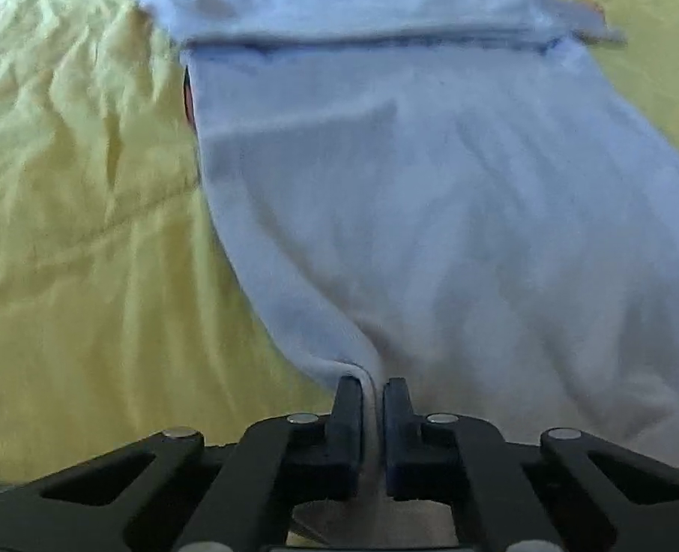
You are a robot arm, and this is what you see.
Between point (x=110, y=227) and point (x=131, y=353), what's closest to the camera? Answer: point (x=131, y=353)
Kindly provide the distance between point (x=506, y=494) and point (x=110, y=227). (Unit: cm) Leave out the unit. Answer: 19.9
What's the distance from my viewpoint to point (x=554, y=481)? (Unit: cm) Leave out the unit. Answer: 8.6
